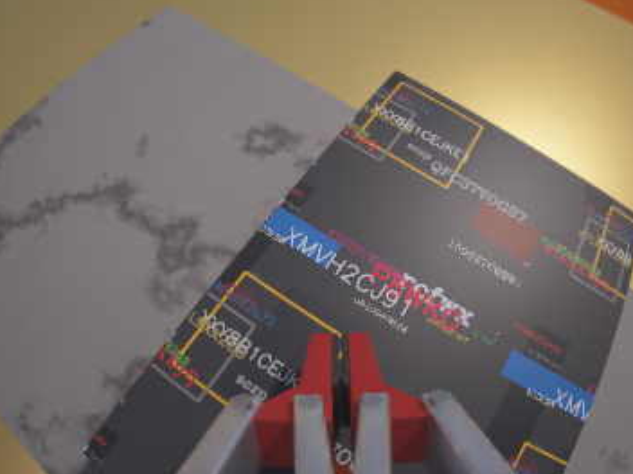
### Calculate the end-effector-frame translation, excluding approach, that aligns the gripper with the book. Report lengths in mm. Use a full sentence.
Relative to where the gripper currently aims, the book lies 35 mm right and 3 mm up.

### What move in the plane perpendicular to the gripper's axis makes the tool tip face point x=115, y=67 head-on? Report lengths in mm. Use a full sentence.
Centering the claw on point x=115, y=67 means moving it 126 mm left and 92 mm up.

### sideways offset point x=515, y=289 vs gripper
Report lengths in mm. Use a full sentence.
Seen from the wrist camera, point x=515, y=289 is offset from the fingertips by 65 mm right.

